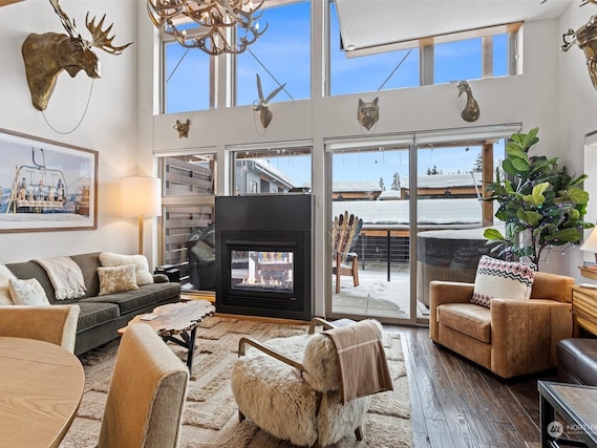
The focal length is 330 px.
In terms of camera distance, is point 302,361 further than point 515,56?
No

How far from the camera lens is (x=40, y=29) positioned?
3545mm

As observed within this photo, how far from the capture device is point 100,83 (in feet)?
14.1

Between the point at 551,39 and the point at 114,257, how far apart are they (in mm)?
5544

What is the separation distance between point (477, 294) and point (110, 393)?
319 centimetres

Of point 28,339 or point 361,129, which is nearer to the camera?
point 28,339

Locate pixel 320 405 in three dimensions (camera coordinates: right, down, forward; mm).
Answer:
(116, 967, 1763)

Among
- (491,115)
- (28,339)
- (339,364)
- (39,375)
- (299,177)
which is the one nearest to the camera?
(39,375)

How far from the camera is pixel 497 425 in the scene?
2074 mm

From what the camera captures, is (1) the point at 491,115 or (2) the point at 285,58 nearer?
(1) the point at 491,115

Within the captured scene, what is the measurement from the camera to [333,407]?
5.73 ft

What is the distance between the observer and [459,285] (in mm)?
3343

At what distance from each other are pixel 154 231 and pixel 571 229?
5.08 m

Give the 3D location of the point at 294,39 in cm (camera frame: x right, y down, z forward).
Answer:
(-6, -258, 461)

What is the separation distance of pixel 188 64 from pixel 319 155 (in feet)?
8.95

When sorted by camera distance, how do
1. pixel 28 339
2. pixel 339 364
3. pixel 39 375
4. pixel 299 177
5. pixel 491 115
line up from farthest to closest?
pixel 299 177, pixel 491 115, pixel 339 364, pixel 28 339, pixel 39 375

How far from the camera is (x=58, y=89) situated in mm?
3733

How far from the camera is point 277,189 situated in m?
4.57

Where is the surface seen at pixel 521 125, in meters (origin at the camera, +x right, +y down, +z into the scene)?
(2.46, -1.09, 3.70)

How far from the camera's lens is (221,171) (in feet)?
15.2

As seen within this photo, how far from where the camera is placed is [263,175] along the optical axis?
4668 mm

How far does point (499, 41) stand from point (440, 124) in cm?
124

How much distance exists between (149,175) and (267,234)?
2160 millimetres
